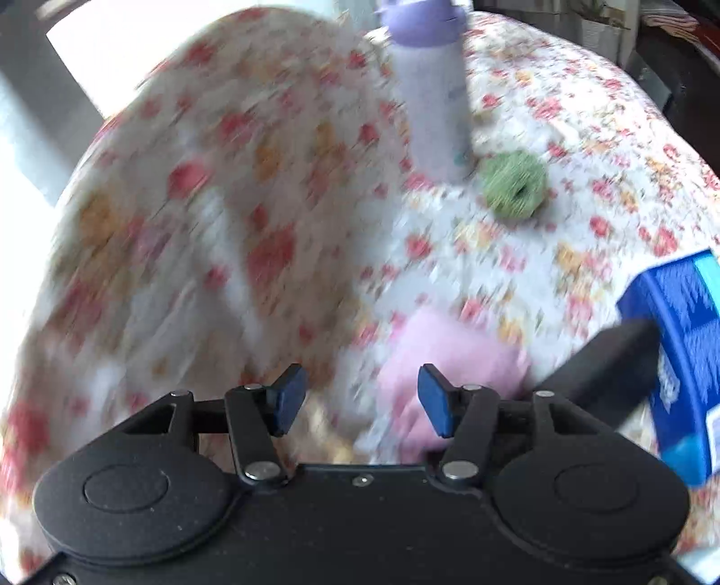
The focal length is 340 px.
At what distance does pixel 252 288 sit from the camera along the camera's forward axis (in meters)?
0.199

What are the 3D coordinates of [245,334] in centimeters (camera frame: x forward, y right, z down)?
(19.1, -7.0, 2.5)

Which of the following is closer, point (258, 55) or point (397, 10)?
point (397, 10)

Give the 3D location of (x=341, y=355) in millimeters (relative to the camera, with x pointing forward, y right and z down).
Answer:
(262, -17, 49)

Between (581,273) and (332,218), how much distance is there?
22.2 cm

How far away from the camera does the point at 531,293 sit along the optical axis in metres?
0.246

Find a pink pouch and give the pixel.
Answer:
[455, 354]

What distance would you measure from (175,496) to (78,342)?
0.126 m

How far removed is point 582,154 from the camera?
0.973ft

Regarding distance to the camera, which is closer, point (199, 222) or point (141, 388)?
point (141, 388)

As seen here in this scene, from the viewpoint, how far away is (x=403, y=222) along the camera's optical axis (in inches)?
12.22

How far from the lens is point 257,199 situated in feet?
0.667

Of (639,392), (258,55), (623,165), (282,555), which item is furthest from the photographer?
(623,165)

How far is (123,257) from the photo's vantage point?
142mm

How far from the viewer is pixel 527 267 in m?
0.257

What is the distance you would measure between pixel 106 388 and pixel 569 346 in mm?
299

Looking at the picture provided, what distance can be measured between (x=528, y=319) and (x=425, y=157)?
184 millimetres

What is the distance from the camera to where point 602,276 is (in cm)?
23.4
